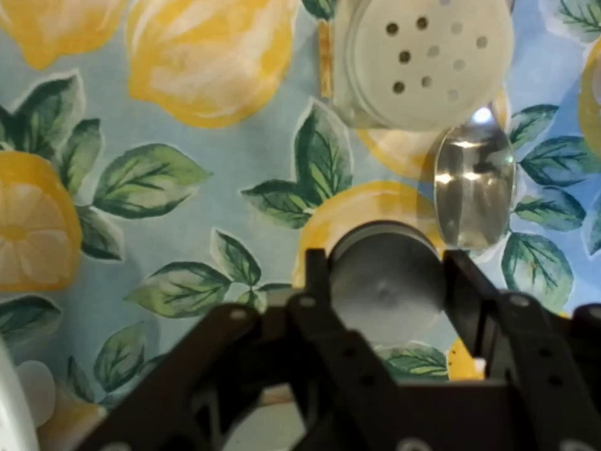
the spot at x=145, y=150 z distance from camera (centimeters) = 22
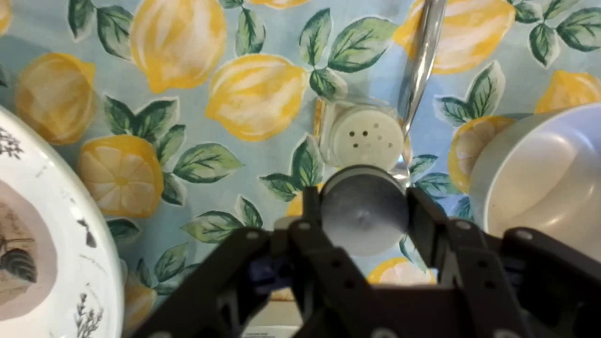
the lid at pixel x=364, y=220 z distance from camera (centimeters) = 16
